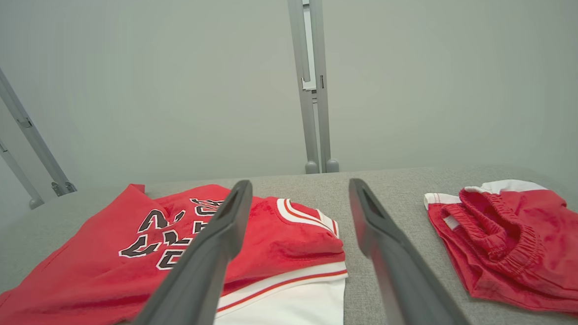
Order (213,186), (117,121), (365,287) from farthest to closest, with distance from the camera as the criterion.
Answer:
(117,121) → (213,186) → (365,287)

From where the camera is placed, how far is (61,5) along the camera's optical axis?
0.654 m

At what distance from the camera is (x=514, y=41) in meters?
0.550

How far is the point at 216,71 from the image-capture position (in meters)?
0.701

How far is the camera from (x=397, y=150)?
2.404 feet

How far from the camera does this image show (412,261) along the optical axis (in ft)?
0.226

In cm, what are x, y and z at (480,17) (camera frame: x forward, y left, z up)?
(54.7, -44.2, 33.8)

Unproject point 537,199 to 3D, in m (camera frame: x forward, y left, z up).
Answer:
(0.271, -0.290, -0.044)

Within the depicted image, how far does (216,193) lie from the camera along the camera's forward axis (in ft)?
1.320

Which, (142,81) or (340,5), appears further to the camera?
(142,81)

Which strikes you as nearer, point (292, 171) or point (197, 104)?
point (197, 104)

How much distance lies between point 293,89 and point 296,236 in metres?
0.536

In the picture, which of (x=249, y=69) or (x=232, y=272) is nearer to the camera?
(x=232, y=272)

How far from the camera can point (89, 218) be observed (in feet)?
1.422

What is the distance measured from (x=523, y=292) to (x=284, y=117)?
2.083 feet

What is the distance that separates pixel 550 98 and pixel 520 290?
0.642 m

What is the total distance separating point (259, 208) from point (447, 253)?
23.0 centimetres

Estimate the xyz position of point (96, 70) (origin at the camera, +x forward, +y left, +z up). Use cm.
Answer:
(73.0, 58.7, 28.0)

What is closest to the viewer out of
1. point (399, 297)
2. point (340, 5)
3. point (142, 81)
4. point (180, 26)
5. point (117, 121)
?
point (399, 297)

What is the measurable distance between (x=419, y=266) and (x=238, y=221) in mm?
59

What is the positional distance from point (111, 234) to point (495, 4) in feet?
2.893

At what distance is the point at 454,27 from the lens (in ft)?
1.862

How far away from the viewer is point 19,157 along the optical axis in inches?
31.50
